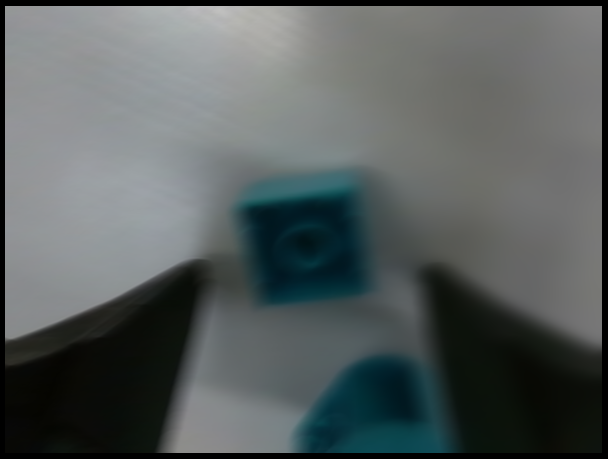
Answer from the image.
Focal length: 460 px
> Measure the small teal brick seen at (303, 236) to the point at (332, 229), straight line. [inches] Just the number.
0.3
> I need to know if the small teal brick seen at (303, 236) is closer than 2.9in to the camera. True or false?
false
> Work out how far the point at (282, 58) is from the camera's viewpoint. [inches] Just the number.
4.9
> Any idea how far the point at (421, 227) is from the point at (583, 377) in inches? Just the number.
3.5
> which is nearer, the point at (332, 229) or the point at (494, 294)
point at (332, 229)
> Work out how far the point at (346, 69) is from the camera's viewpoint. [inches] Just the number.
4.9
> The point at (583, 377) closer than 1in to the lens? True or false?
false
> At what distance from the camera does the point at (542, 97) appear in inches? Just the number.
4.8
